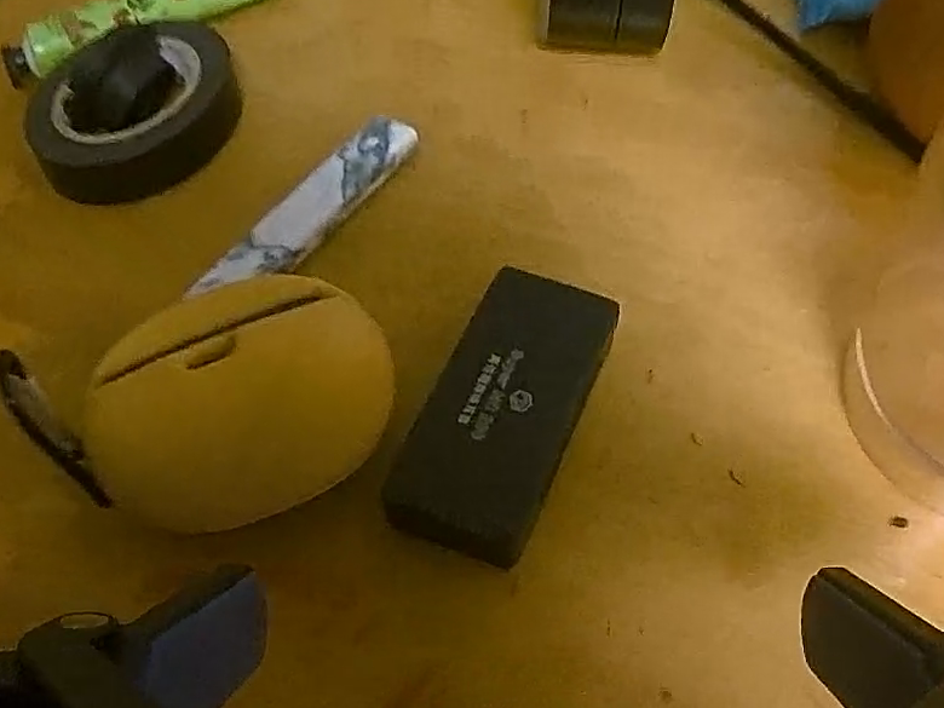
> Is the width of the small black box above 10 millimeters? Write 1 for yes and 0 for no.
1
> Seen from the camera, which is farther off, the small black box or the black tape roll at (126, 124)?
black tape roll
